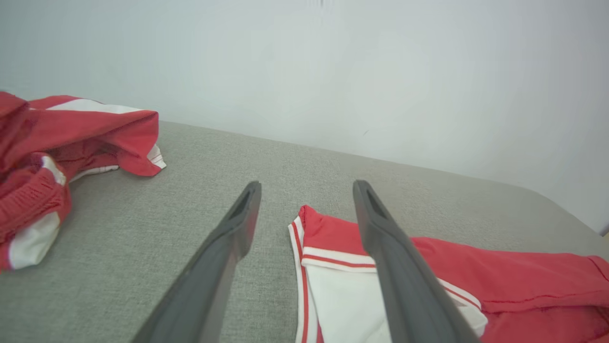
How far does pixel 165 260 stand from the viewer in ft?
0.581

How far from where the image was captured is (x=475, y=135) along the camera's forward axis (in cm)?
62.3

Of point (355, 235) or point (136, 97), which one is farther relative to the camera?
point (136, 97)

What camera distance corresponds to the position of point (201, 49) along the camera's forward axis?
0.461 m

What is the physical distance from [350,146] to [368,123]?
0.072m

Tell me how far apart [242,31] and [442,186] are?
1.593 ft

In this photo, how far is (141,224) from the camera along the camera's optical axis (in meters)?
0.197

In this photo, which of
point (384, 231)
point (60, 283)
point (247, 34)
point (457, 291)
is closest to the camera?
point (384, 231)

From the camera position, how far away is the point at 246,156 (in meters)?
0.333

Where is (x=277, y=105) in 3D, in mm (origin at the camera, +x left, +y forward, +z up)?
(69, 534, 180)

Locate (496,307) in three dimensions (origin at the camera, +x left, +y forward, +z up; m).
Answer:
(-0.166, 0.193, -0.109)

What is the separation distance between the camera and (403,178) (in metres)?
0.388

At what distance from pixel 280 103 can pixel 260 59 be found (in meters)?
0.100

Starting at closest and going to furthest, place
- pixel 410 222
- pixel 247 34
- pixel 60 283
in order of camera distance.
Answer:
pixel 60 283, pixel 410 222, pixel 247 34

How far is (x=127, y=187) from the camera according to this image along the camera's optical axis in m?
0.228

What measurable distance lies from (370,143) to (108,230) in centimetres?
56.0

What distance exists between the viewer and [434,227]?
0.288 m

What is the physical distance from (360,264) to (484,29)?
61.1 centimetres

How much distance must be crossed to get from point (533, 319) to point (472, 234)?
115 millimetres

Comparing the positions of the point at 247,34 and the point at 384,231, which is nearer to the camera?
the point at 384,231

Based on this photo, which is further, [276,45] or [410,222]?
[276,45]

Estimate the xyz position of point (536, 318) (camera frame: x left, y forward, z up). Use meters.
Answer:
(-0.210, 0.196, -0.124)

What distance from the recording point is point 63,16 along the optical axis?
0.403 meters
